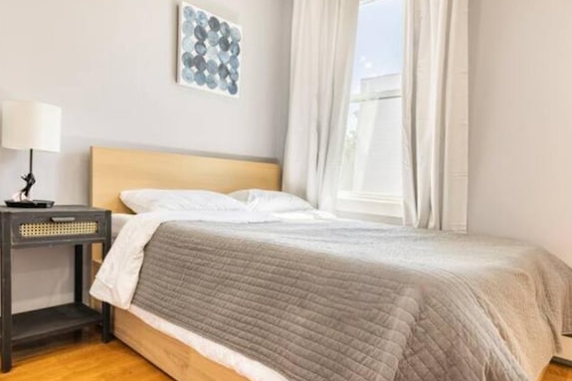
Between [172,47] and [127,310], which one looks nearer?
[127,310]

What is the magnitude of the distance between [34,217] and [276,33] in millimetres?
2452

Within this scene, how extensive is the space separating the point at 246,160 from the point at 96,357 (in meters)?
1.79

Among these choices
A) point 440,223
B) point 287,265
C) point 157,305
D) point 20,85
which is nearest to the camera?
point 287,265

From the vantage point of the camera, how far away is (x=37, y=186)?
206cm

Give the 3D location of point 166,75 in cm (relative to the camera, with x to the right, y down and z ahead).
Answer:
(-81, -78, 259)

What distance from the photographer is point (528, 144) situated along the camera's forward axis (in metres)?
2.19

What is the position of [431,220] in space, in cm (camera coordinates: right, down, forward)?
(88, 18, 238)

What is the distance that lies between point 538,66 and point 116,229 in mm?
2476

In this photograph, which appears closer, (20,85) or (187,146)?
(20,85)

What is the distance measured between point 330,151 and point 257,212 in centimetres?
90

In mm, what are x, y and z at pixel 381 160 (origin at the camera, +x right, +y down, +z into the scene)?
(713, -224, 2906)

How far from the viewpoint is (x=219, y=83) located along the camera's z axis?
2.87 meters

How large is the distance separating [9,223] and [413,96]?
230cm

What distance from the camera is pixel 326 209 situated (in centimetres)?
295

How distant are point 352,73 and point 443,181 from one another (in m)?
1.12

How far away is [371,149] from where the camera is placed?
297 centimetres

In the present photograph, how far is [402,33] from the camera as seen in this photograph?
261 centimetres

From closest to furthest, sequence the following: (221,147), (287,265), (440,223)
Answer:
(287,265)
(440,223)
(221,147)

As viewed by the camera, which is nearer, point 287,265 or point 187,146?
point 287,265

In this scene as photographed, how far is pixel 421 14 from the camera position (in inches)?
97.4

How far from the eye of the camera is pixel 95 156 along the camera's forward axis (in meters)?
2.20

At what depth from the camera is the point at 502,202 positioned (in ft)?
7.48
